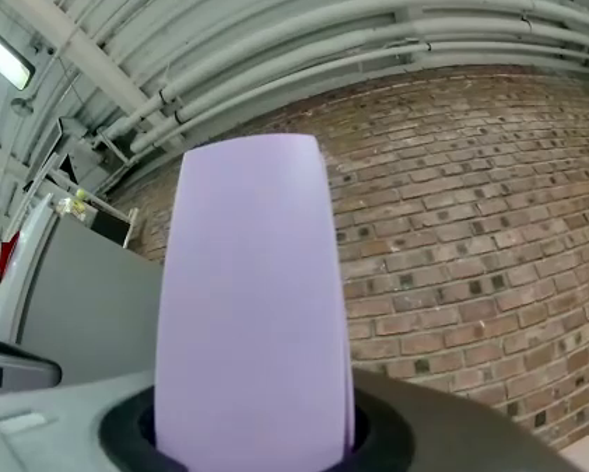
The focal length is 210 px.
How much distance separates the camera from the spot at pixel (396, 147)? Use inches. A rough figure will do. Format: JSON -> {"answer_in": 33}
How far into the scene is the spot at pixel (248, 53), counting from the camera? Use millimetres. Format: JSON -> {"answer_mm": 940}
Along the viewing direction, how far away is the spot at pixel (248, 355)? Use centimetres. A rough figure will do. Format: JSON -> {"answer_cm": 6}
